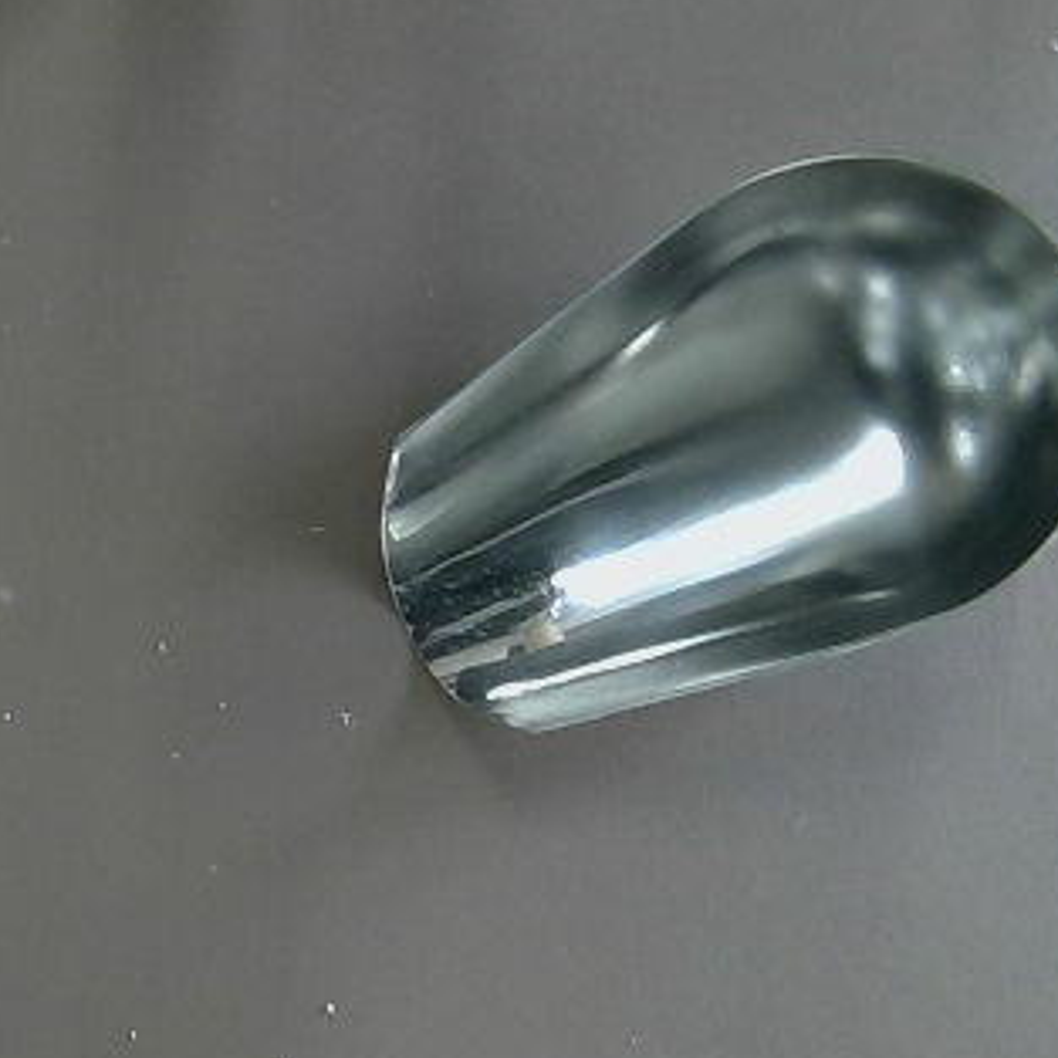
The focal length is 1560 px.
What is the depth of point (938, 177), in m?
0.31
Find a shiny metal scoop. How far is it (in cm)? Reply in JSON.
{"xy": [758, 434], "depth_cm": 33.0}
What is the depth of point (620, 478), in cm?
33.3
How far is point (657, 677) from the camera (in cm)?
32.3
